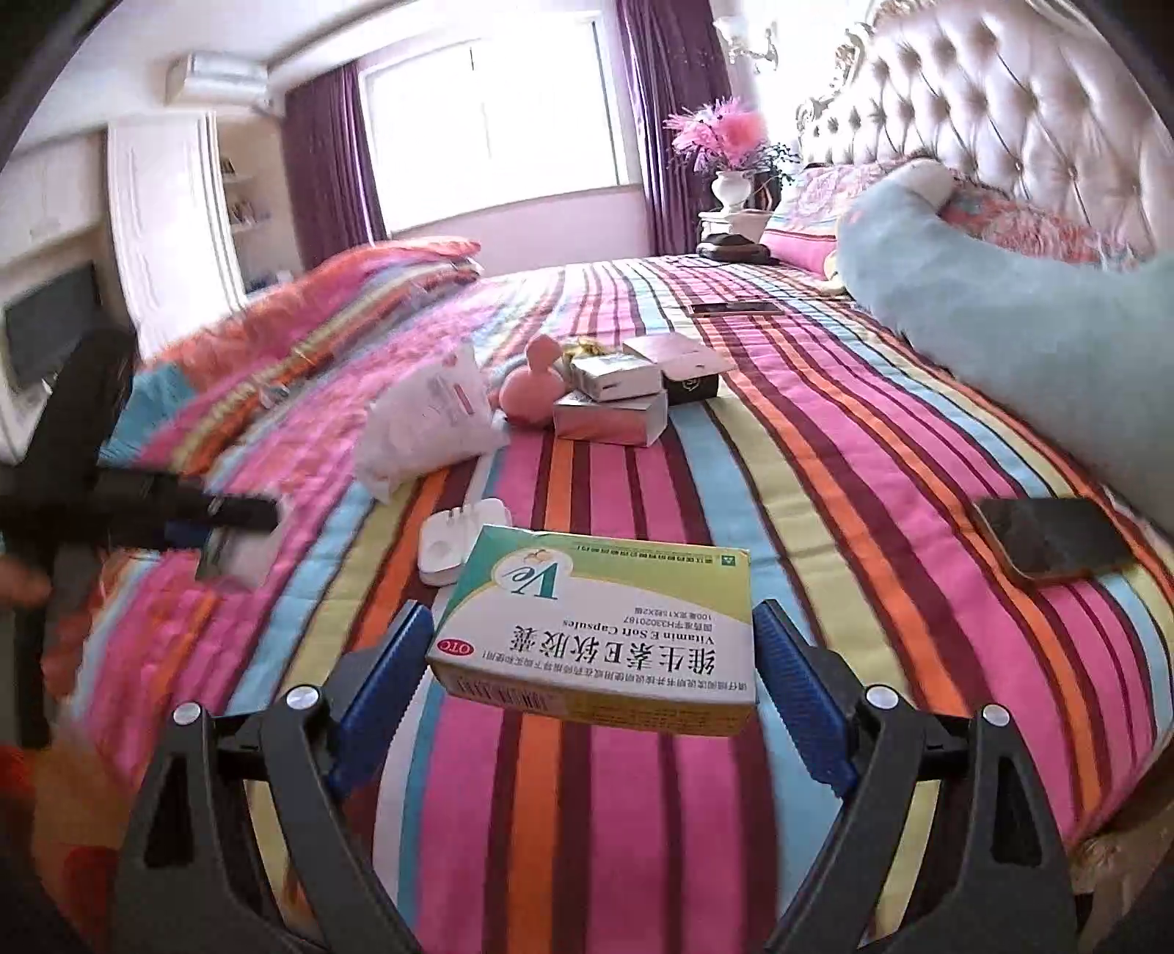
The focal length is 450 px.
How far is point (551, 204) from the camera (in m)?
2.353
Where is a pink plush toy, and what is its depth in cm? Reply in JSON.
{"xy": [532, 389], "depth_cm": 36.2}
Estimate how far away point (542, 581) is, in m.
0.117
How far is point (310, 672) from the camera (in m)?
0.189
